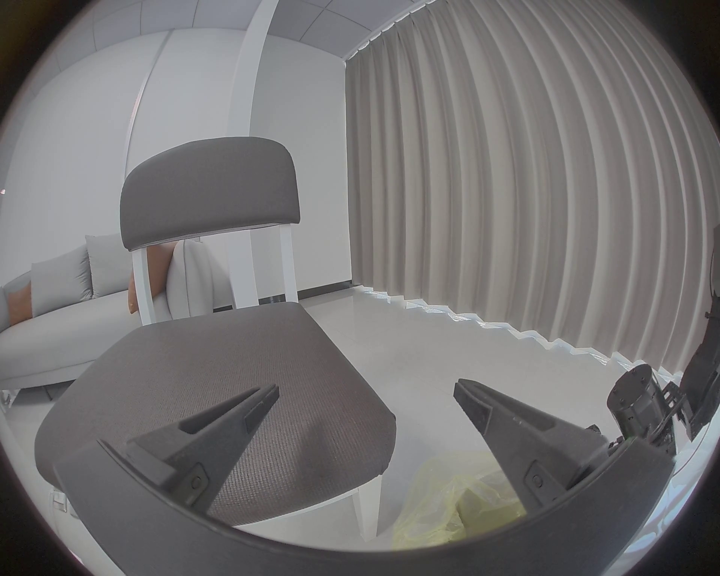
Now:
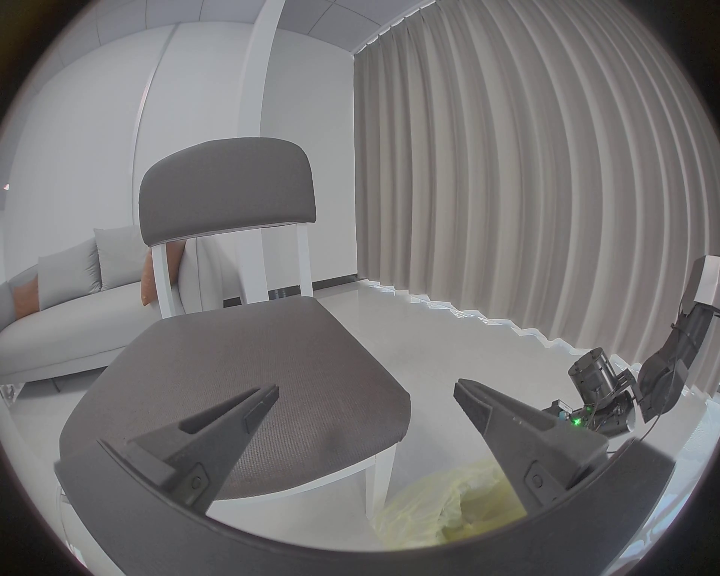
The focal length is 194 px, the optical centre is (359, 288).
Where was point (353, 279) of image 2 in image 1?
[348, 285]
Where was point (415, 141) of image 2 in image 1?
[407, 145]
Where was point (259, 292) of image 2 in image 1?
[247, 298]
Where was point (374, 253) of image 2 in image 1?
[368, 258]
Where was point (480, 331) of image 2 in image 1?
[477, 334]
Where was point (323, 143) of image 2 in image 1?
[315, 148]
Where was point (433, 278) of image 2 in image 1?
[429, 282]
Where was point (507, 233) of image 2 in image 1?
[502, 234]
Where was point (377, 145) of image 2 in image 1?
[369, 150]
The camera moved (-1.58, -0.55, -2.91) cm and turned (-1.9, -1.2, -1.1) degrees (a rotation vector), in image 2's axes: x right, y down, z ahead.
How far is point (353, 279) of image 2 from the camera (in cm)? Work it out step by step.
In image 1: (348, 285)
Lens distortion: small
Without the rotation = (348, 285) rotated by (1.9, 1.2, 1.1) degrees = (352, 278)
Disparity in x = 352 - 353 = -1 px, too small to triangulate
Estimated depth ~ 219.0 cm
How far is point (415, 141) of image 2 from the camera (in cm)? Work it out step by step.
In image 1: (407, 145)
Lens distortion: too large to triangulate
Estimated depth ~ 127.8 cm
